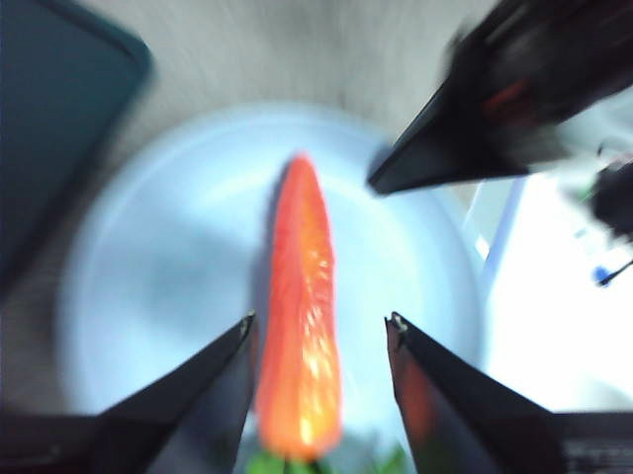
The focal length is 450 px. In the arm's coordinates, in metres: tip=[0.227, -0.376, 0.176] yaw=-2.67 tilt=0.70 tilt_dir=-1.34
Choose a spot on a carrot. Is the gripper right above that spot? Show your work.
Carrot: pixel (298, 402)
Where the gripper would land: (288, 350)
Offset right in the picture ~ 0.005 m
Offset up in the picture ~ -0.023 m
Picture right, in the arm's axes = (cos(yaw), sin(yaw)) = (cos(-2.67), sin(-2.67)) = (-0.891, -0.454)
Picture up, in the arm's axes = (-sin(yaw), cos(yaw)) = (0.454, -0.891)
Move = offset right * picture right + offset up * picture up = 0.005 * (-0.891, -0.454) + (-0.023) * (0.454, -0.891) = (-0.015, 0.018) m
Goal = tip + move = (0.227, -0.376) + (-0.015, 0.018) = (0.212, -0.358) m
Length of the move = sqrt((-0.015)**2 + 0.018**2) = 0.023 m
Lined up (within 0.02 m)? 0.023 >= 0.02, so no
